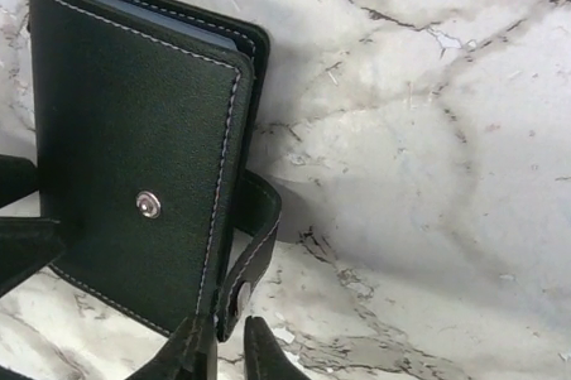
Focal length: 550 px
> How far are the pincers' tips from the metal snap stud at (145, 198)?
Roughly 4.9 cm
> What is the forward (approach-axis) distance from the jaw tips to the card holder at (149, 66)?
Roughly 5.1 cm
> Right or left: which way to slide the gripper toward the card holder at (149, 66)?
Left
